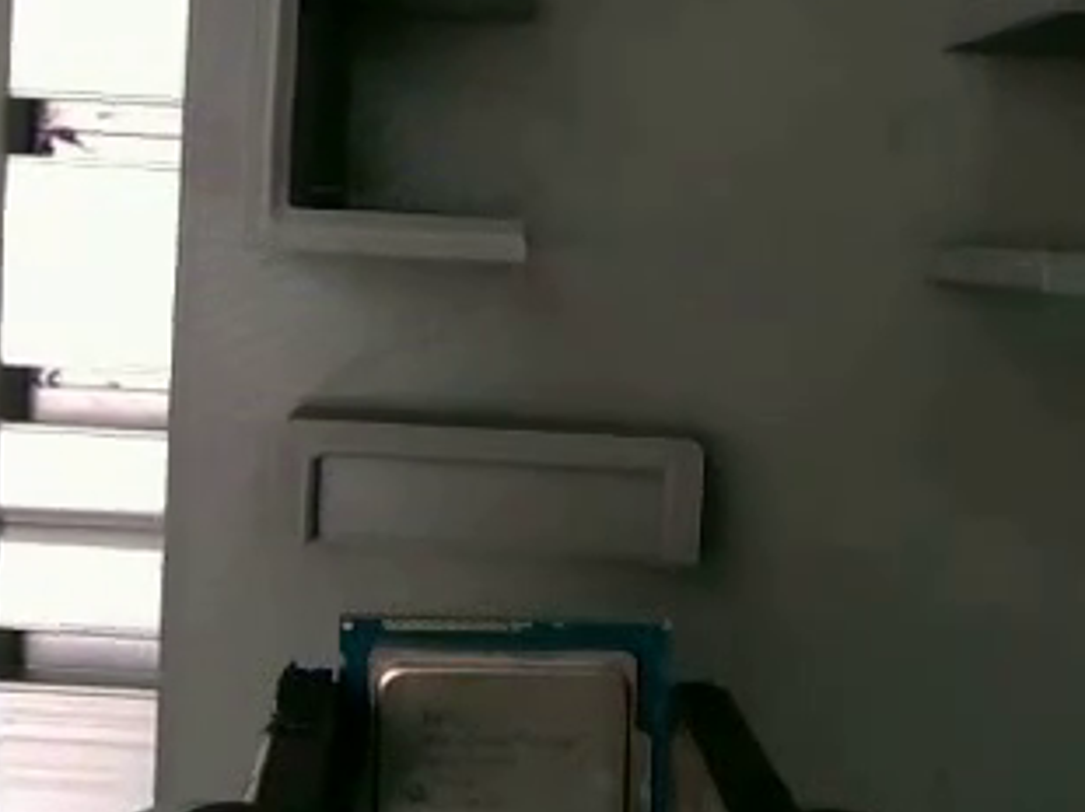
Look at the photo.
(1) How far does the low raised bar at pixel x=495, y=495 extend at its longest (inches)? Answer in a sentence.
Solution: Judging from the image, the low raised bar at pixel x=495, y=495 is about 2.2 inches long.
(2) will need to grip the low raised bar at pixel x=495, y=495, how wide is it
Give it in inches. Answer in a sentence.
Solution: To grasp the low raised bar at pixel x=495, y=495, the gripper must open about 0.7 inches.
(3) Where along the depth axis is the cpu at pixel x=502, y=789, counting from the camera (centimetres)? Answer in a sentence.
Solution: Along the camera's viewing axis, the cpu at pixel x=502, y=789 is 15.5 centimetres out.
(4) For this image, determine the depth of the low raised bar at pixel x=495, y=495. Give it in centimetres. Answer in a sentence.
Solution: The distance from the camera to the low raised bar at pixel x=495, y=495 is 19.2 centimetres.
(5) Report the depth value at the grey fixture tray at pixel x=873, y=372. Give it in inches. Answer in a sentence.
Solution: The camera is separated from the grey fixture tray at pixel x=873, y=372 by 7.9 inches.
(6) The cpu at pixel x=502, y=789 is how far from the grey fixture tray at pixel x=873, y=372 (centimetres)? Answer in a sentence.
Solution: Measured in 3D, the distance from the grey fixture tray at pixel x=873, y=372 to the cpu at pixel x=502, y=789 is 8.4 centimetres.
